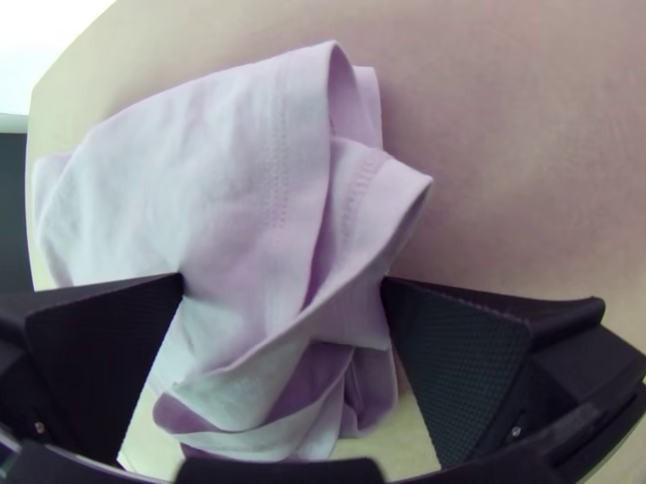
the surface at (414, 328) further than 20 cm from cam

No.

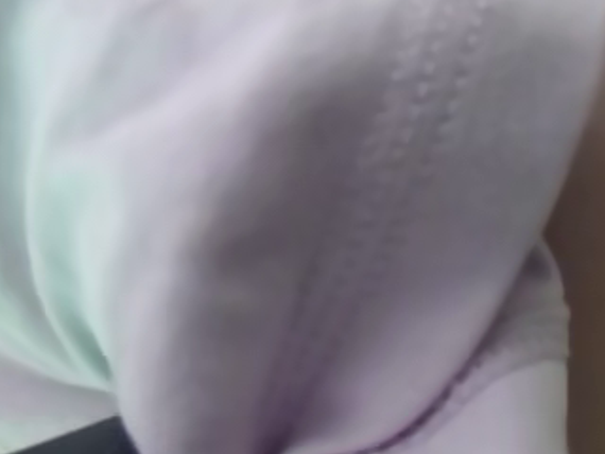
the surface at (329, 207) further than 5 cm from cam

Yes.

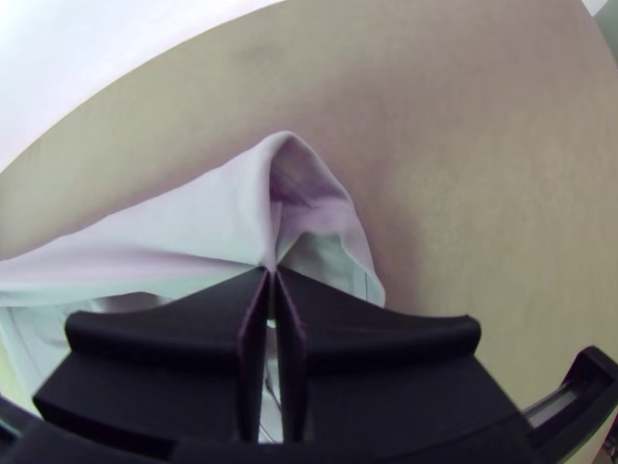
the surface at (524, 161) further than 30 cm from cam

No.

